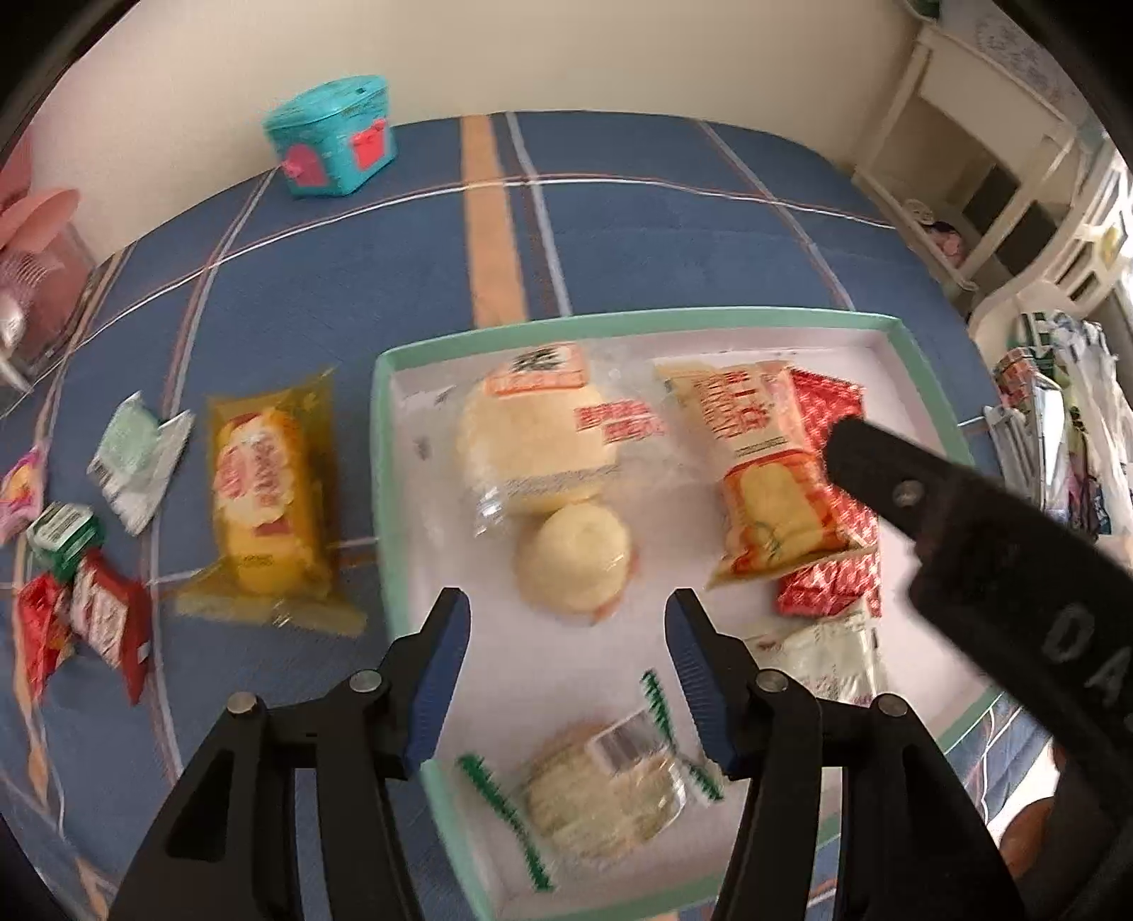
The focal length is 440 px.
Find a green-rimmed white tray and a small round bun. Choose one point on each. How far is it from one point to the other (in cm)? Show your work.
Green-rimmed white tray: at (386, 454), depth ≈ 14.9 cm
Small round bun: at (574, 560), depth ≈ 13.2 cm
Gap across the image ≈ 7.6 cm
Depth gap = 14.9 − 13.2 = 1.7 cm
Straight-line distance = √(gap across the image² + depth gap²) = √(7.6² + 1.7²) = 7.8 cm
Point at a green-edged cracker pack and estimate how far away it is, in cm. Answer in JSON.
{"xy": [602, 787], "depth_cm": 11.6}
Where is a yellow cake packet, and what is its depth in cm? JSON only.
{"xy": [270, 496], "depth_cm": 12.4}
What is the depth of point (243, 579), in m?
0.121
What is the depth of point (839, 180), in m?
0.329
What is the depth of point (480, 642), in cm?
15.2
